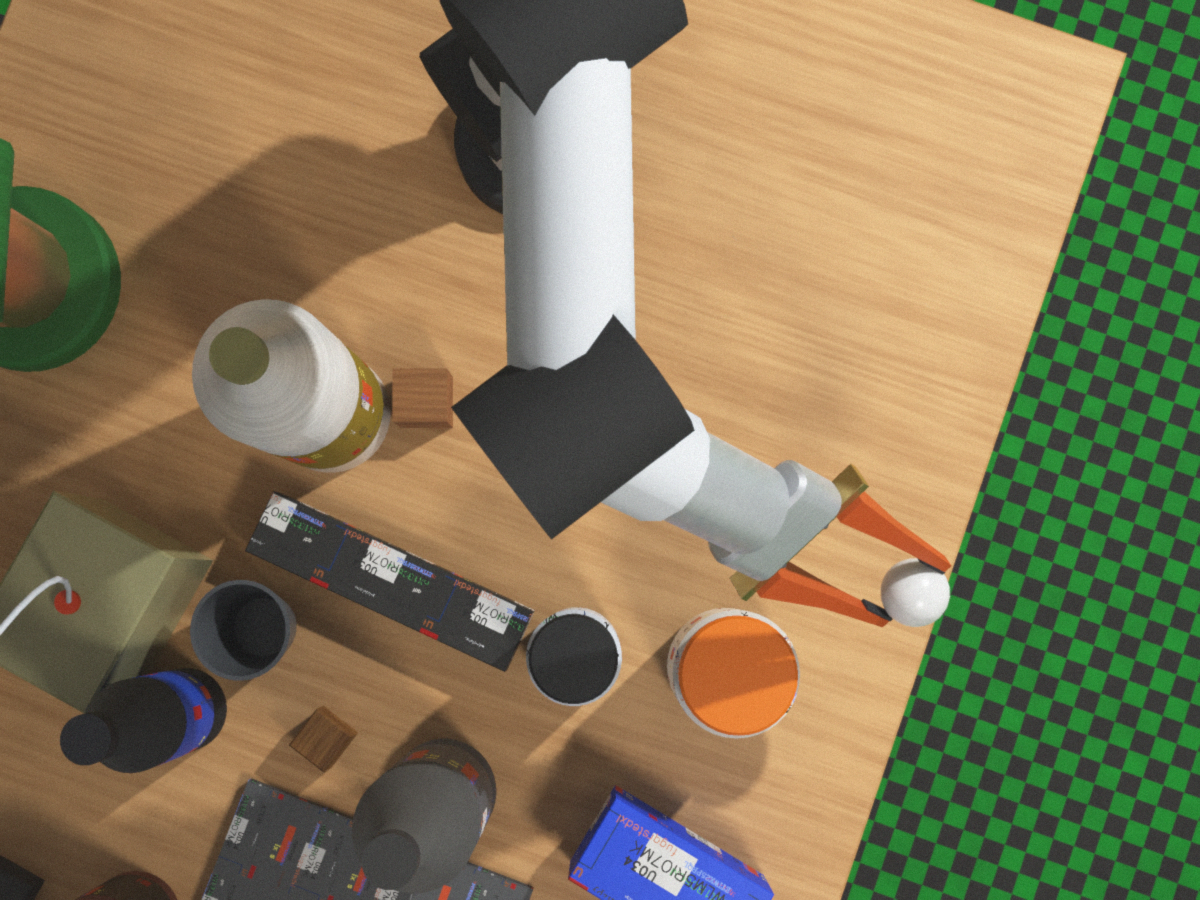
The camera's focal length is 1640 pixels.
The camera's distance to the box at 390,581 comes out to 116.2 cm.
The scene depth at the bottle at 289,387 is 94.1 cm.
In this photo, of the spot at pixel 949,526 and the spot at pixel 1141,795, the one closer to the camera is the spot at pixel 949,526.
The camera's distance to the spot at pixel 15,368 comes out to 118.9 cm.
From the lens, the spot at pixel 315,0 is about 123.4 cm away.
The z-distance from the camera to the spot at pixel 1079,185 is 122.1 cm.
